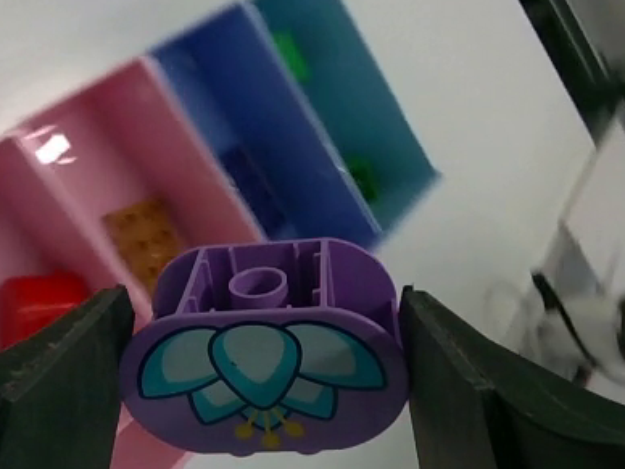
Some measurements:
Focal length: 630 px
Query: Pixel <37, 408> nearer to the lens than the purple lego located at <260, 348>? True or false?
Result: true
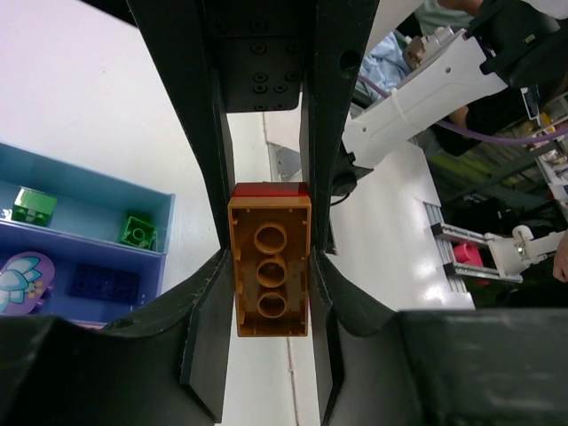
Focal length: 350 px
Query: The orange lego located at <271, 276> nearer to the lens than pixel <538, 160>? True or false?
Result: true
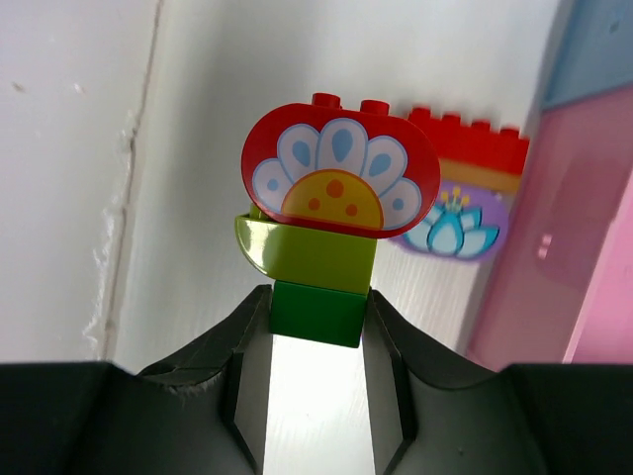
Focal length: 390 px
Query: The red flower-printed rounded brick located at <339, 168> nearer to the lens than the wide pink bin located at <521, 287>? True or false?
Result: true
